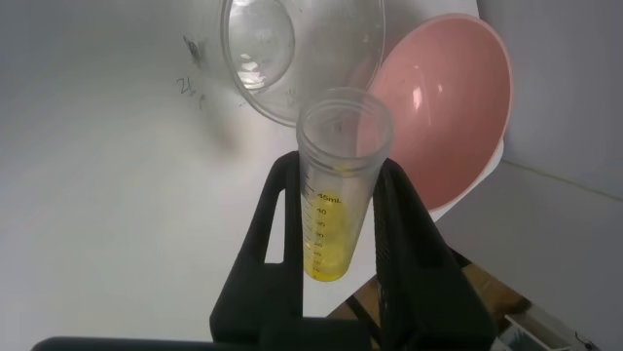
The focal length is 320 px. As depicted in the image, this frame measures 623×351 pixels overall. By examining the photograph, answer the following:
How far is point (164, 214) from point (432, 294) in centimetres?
22.6

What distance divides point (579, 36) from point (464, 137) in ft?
0.371

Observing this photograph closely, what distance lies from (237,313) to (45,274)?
0.239 metres

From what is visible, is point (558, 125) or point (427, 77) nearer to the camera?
point (427, 77)

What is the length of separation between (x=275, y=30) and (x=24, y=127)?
0.174m

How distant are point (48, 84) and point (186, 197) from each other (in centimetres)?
11.2

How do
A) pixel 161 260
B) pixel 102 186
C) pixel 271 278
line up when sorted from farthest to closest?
1. pixel 161 260
2. pixel 102 186
3. pixel 271 278

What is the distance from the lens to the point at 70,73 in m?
0.192

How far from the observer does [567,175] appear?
34.9 centimetres

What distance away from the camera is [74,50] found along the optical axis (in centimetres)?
18.9

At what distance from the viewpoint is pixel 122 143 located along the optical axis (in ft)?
0.714

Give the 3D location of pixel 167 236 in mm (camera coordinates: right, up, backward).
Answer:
(-115, -47, -255)

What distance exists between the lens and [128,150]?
0.221 meters

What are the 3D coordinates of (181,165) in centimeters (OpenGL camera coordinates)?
(-9.7, 1.0, -23.9)

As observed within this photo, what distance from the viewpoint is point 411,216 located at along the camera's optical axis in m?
0.092

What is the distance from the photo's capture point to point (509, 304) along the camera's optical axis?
172.0 centimetres

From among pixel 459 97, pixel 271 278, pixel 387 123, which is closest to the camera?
pixel 271 278

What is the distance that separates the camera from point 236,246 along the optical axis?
0.935 feet

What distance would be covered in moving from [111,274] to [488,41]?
0.340 meters

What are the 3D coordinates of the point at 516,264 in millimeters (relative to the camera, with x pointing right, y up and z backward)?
(363, -150, -549)

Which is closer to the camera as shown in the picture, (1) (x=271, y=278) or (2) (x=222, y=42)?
(1) (x=271, y=278)

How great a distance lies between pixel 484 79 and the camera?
0.262 meters

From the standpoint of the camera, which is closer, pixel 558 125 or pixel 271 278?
pixel 271 278
